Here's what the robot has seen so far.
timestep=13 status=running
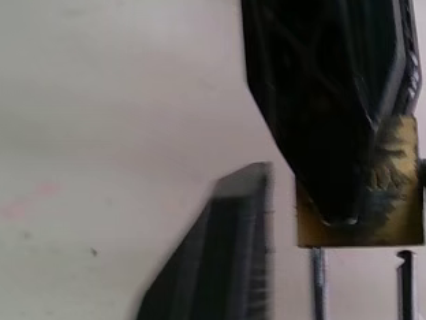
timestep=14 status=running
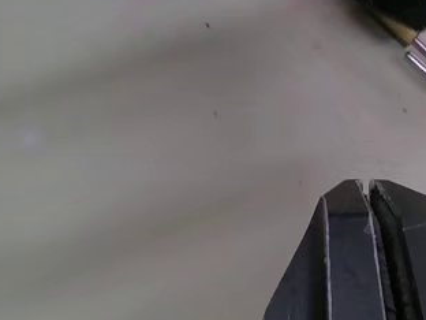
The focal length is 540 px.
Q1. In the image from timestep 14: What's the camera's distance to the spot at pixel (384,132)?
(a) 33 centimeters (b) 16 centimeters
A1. b

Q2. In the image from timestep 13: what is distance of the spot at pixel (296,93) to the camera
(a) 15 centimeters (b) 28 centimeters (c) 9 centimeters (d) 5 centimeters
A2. c

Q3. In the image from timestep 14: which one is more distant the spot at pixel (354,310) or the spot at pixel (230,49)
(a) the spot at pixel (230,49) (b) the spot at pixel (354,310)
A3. a

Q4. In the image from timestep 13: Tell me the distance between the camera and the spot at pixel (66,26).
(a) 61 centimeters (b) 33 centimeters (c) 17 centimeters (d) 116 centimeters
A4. c

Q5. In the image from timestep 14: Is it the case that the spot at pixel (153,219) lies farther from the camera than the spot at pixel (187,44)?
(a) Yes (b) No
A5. b

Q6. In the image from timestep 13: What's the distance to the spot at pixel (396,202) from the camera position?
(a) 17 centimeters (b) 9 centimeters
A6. b

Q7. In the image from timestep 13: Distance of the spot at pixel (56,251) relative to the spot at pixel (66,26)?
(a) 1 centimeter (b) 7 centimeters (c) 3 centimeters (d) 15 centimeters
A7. b

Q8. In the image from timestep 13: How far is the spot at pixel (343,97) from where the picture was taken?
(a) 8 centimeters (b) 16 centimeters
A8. a

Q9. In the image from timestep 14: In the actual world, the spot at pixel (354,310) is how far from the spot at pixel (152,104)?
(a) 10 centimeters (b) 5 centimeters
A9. a

